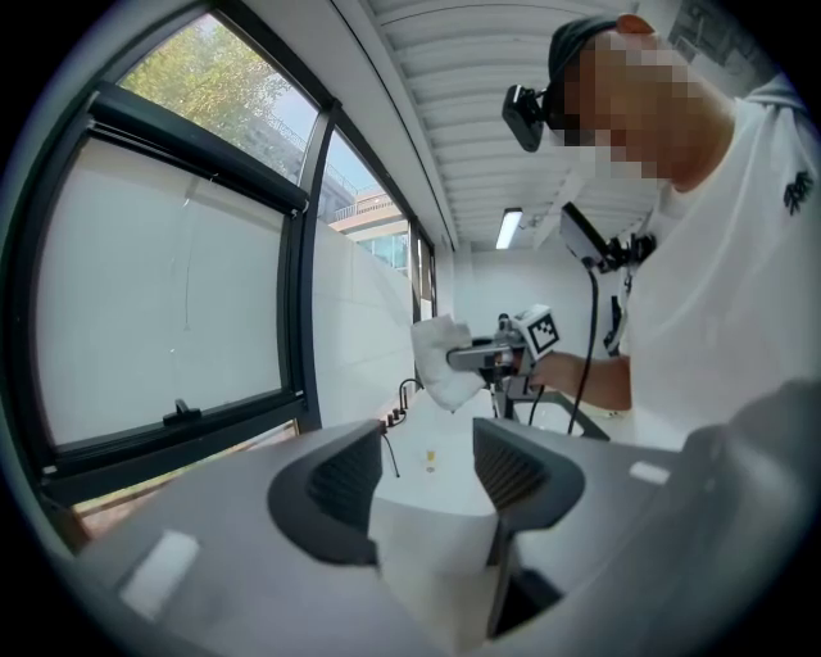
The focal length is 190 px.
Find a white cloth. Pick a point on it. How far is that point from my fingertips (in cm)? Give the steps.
Where the fingertips would meet: pixel (426, 412), depth ≈ 11.0 cm
White cloth: pixel (434, 336), depth ≈ 30.4 cm
Ahead = object depth − fingertip depth = 30.4 − 11.0 = 19.4 cm
Right of the fingertips ≈ 2.5 cm
Down from the fingertips ≈ -3.3 cm
Distance = √(ahead² + right² + down²) = √(19.4² + 2.5² + (-3.3)²) = 19.8 cm
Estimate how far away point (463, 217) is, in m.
2.216
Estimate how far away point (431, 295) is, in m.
2.468
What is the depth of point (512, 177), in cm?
147.2
